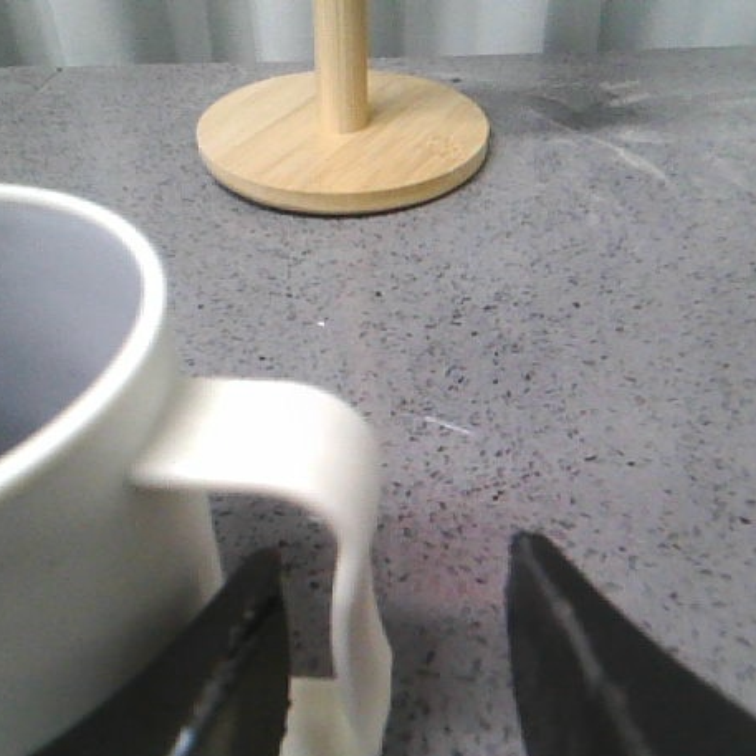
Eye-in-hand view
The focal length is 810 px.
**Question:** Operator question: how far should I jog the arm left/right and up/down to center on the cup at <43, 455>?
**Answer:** 0.035 metres to the left; 0.037 metres up.

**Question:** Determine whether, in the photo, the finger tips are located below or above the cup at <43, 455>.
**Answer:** Below.

